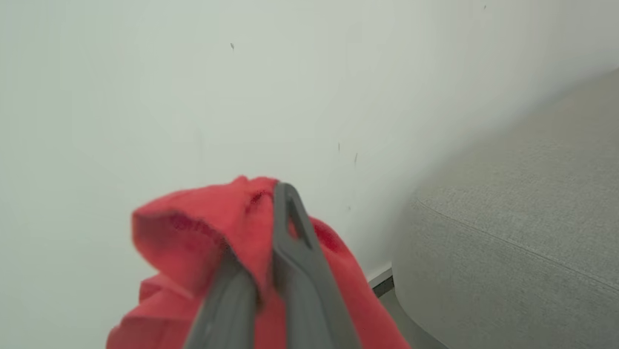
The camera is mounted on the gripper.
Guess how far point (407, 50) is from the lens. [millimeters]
669 mm
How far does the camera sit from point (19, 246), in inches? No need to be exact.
15 in
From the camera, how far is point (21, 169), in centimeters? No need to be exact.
37 cm
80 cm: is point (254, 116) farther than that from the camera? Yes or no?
No
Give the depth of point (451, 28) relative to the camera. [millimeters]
716 mm
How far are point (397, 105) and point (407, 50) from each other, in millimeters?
97 mm
